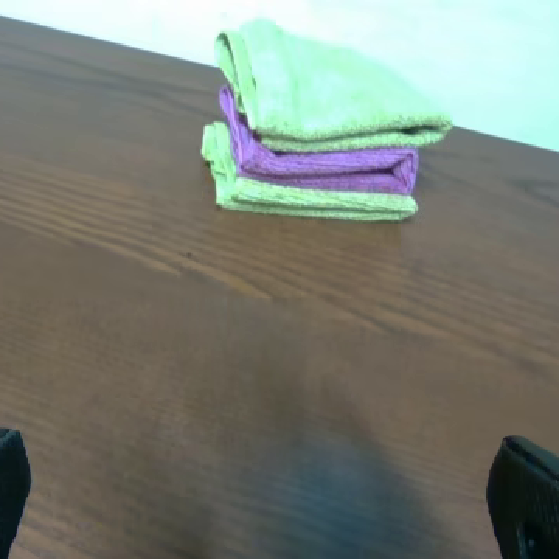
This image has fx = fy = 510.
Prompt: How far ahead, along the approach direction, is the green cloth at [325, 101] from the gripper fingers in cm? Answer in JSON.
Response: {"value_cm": 30.0}

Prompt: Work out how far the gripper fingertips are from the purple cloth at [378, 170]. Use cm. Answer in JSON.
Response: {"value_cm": 31.6}

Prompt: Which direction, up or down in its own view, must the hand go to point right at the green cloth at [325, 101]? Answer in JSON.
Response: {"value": "up"}

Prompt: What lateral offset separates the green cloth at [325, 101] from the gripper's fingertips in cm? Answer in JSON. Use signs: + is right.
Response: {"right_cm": 4.9}

